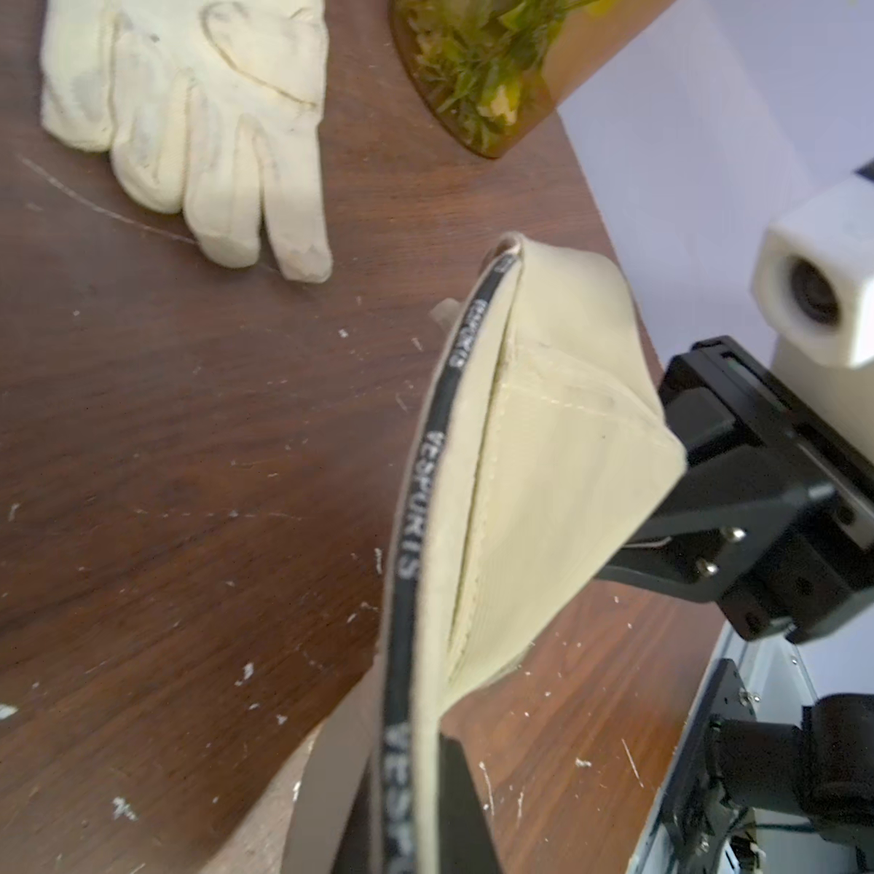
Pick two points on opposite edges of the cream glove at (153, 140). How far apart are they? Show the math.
True size: about 13.4 cm
Edge pixels: (62, 140), (317, 140)
Size in pixels = 317 - 62 = 255 px
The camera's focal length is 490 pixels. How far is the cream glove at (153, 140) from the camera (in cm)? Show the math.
Depth = focal length * true size / size in pixels = 490 * 13.4 / 255 = 25.7 cm
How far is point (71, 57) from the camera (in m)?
0.208
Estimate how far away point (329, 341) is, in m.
0.274
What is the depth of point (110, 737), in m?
0.171
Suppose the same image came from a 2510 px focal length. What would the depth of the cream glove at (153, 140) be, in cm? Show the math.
Depth = focal length * true size / size in pixels = 2510 * 13.4 / 255 = 131.9 cm
